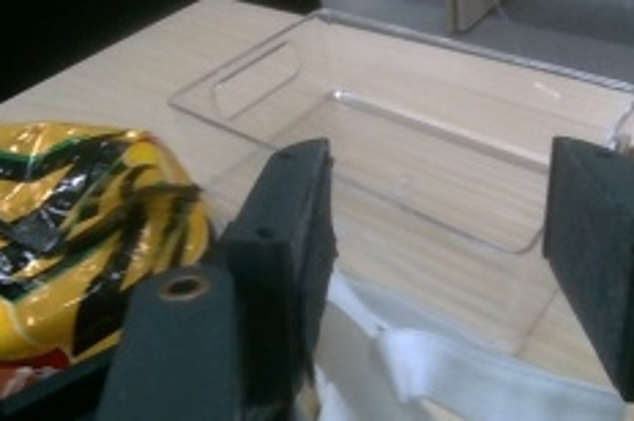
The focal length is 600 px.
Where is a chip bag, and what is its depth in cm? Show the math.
Location: (39, 211)
Endpoints: (6, 127), (21, 364)
Size in the image = sqrt((21 - 6)^2 + (364 - 127)^2) = 237 px
Real size: about 6.3 cm
Depth = focal length * real size / size in the image = 600 * 6.3 / 237 = 15.9 cm
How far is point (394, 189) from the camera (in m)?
0.412
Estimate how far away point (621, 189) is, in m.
0.081
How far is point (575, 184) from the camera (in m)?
0.091
